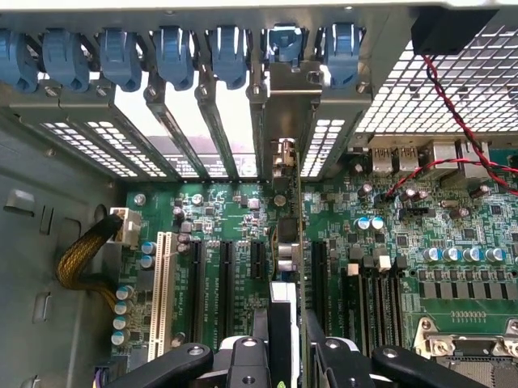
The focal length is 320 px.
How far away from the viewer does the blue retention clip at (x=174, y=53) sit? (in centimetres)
about 11.2 centimetres
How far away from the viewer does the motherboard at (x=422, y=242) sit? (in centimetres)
about 21.6 centimetres
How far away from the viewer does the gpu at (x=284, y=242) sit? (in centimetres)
about 15.1 centimetres
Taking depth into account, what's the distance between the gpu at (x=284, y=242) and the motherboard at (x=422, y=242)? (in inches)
about 4.7 inches
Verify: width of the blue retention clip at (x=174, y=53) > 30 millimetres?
no
